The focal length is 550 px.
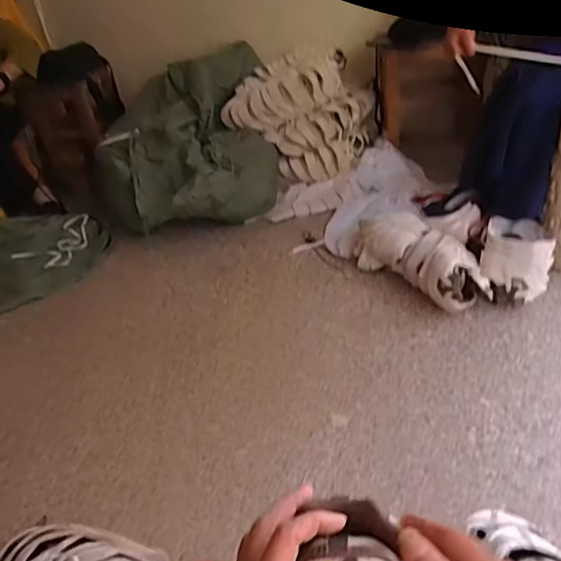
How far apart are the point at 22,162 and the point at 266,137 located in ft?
2.568

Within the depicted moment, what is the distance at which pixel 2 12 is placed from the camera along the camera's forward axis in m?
2.049

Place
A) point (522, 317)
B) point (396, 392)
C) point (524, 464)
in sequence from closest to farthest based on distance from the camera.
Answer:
point (524, 464) < point (396, 392) < point (522, 317)

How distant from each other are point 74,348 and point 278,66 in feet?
3.910

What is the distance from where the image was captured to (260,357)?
123.3 centimetres

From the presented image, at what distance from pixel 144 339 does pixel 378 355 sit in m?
0.553

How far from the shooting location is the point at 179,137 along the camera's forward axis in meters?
1.716

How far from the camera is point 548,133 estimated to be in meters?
1.235

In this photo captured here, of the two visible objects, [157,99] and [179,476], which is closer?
[179,476]

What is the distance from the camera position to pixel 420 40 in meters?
1.732

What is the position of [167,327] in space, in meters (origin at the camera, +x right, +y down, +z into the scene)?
(-0.274, 0.114, 1.321)

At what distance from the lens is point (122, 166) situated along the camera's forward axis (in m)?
1.633

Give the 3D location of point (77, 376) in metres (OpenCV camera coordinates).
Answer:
(-0.461, 0.218, 1.238)

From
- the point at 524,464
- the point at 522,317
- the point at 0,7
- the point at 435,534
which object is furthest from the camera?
the point at 0,7

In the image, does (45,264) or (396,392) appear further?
(45,264)

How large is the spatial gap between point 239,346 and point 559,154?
0.832 meters

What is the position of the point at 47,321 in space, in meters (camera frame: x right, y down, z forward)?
(-0.586, 0.102, 1.369)

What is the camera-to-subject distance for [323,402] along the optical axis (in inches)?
43.02

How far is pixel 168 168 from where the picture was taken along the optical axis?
66.15 inches

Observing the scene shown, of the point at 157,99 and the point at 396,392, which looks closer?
the point at 396,392

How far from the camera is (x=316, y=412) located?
1.076m

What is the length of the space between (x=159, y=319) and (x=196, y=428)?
348 millimetres

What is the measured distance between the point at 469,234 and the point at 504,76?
16.10 inches
